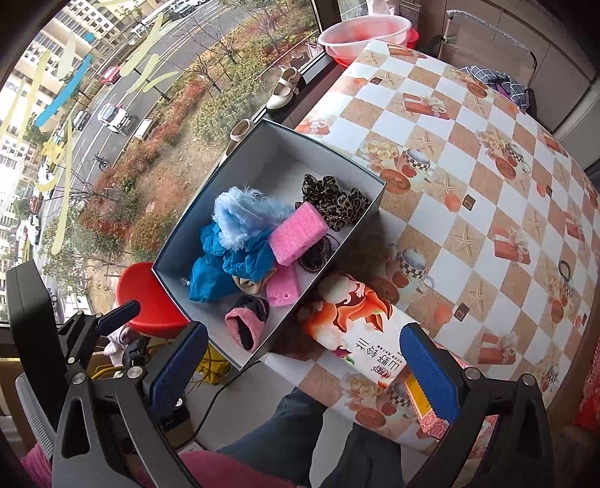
1. Suppose the camera sits at the origin with axes x right, y up, z backward. Where, in mm, is the flowered tissue pack?
(67, -85, -255)
2. pos of the pink-and-black sock relative to cam, x right, y up, z backward, in mm
(-73, -92, -292)
3. Suppose the camera sits at the origin with axes x right, y up, z backward. Where, in mm, is the leopard scrunchie?
(46, 85, -329)
4. What translation vector, in mm, points from the camera to the pink sponge? Axes: x right, y up, z backward.
(-5, 25, -262)
